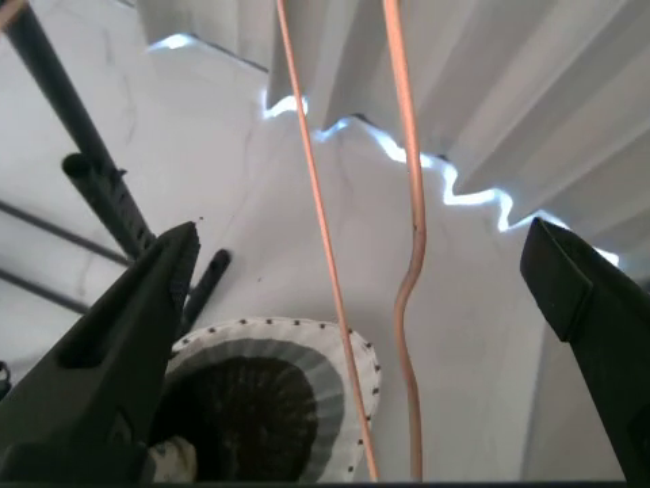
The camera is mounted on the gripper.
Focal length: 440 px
Query: Estimate the distance between the camera and point (588, 194). Reply in plain English.
Result: Around 109.5 cm.
Query: Please report the distance between the lens and point (475, 141). Reply in plain English.
Result: About 116.4 cm.
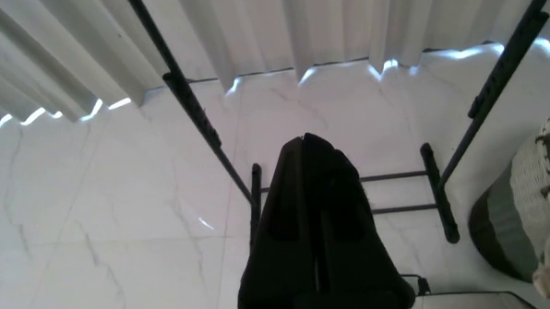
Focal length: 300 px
Query: Estimate the distance between the camera and point (253, 156). Reply in plain English.
Result: Around 138.9 cm.
Query: Please report the distance between the lens and point (314, 89). Reply in plain English.
Result: About 153.0 cm.
